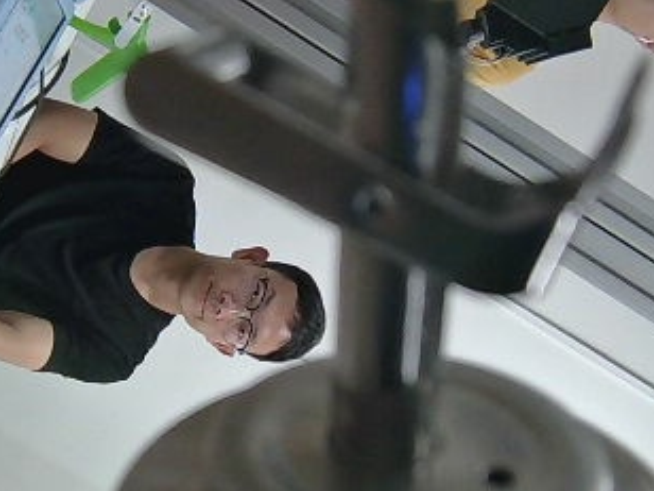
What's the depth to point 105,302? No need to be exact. about 1.69 m
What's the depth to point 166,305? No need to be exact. about 1.72 m
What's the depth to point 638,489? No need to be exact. about 0.17 m
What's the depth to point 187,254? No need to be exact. about 1.74 m
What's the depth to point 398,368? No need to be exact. about 0.15 m
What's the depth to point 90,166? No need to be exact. about 1.67 m
